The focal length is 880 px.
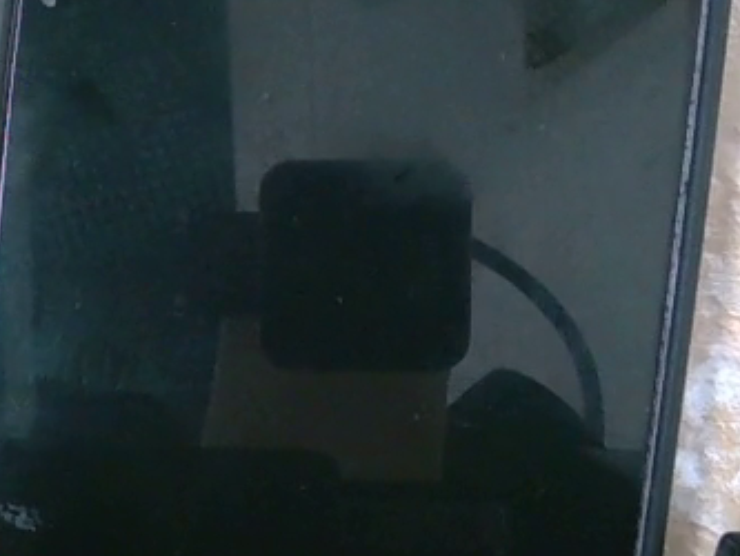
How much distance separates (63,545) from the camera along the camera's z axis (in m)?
0.090

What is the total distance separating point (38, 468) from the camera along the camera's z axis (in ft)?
0.293

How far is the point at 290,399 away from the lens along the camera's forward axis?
9.1 cm

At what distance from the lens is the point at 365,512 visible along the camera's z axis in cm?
9.2

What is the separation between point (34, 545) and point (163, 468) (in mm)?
16

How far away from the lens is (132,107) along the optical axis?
0.089 metres

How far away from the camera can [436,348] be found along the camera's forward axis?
0.305 feet

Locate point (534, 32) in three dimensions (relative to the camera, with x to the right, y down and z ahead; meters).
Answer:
(0.017, -0.026, 0.094)

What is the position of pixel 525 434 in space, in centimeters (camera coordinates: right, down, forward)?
(1.6, 1.7, 9.4)

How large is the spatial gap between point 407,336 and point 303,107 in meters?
0.026

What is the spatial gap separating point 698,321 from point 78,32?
0.246 ft

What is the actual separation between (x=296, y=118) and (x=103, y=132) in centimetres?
2.0

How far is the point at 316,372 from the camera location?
9.1 centimetres

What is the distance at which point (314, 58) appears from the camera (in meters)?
0.091

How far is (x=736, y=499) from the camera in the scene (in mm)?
102

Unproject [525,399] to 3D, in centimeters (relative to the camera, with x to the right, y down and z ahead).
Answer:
(1.6, 1.3, 9.5)

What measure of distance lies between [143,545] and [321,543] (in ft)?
0.061

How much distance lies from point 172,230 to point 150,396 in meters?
0.018
